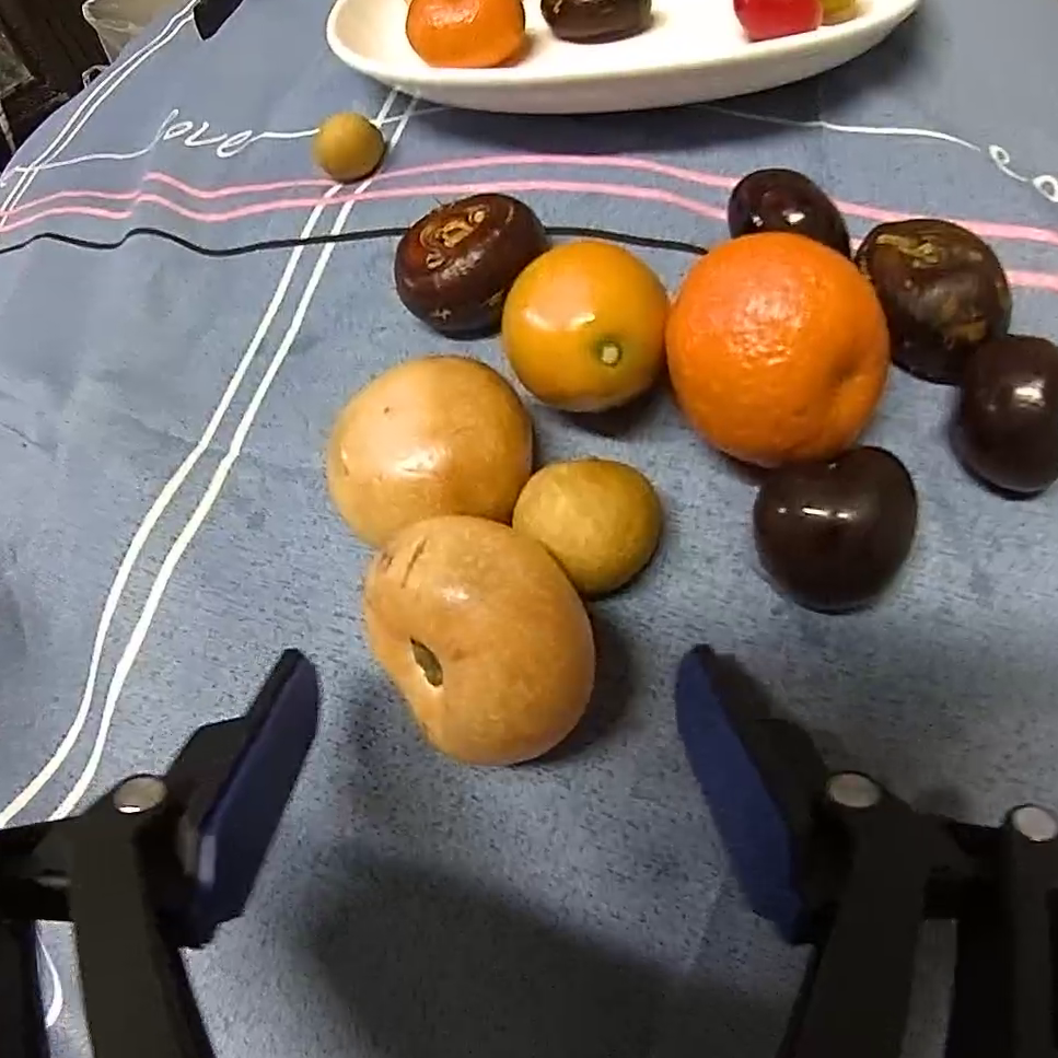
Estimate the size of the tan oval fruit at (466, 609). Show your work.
True size ≈ 4.4 cm
Edge pixels: (414, 524), (551, 747)
Size in pixels = √((551 - 414)² + (747 - 524)²) = 262 px
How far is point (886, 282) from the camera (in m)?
0.13
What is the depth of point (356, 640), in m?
0.14
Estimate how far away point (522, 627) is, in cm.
10.3
